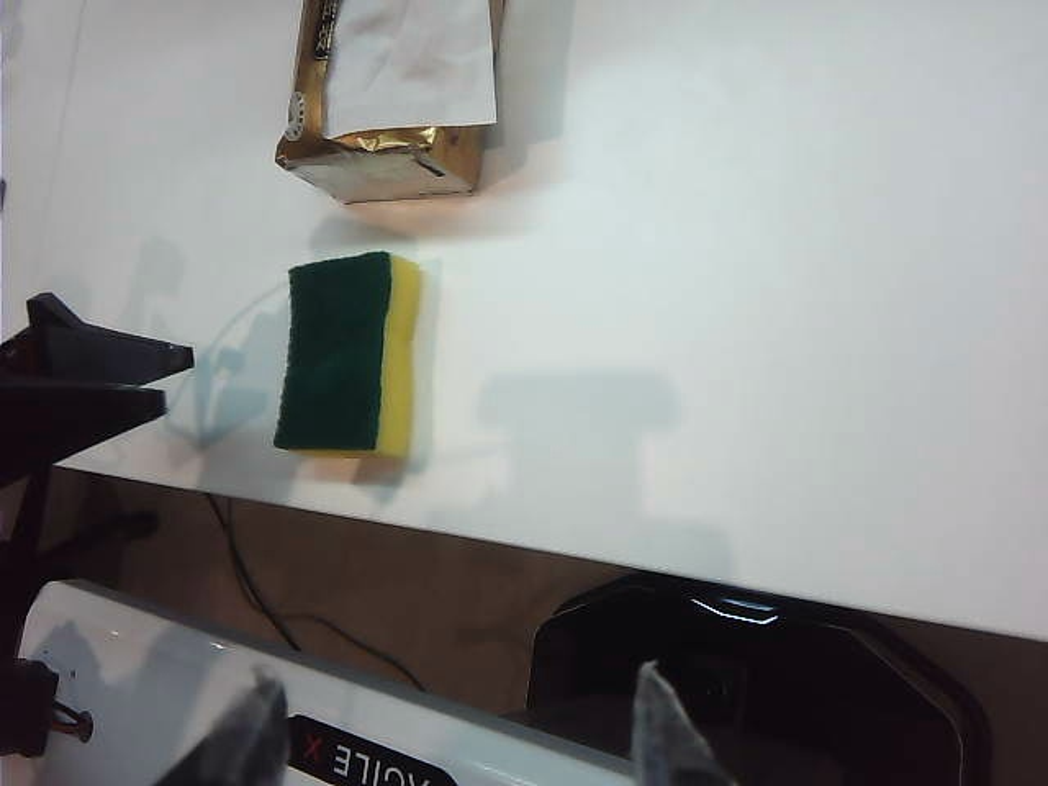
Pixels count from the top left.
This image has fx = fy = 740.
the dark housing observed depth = 92.1 centimeters.
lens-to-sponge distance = 38.2 centimeters.
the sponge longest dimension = 10.3 centimeters.
